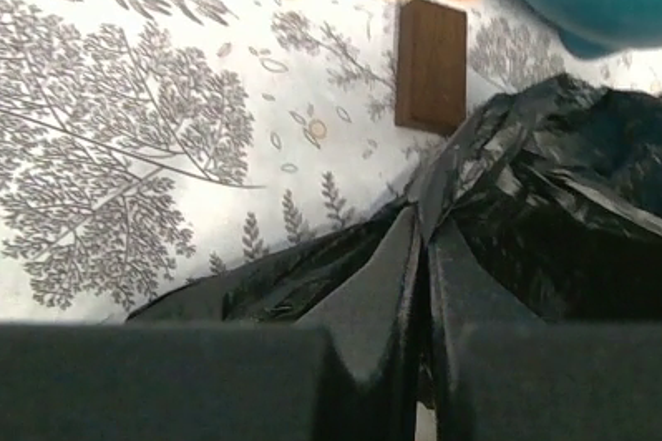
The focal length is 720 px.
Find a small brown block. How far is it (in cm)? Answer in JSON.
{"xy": [432, 52], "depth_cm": 32.5}
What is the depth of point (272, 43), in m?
0.298
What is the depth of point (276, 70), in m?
0.296
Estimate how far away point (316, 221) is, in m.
0.290
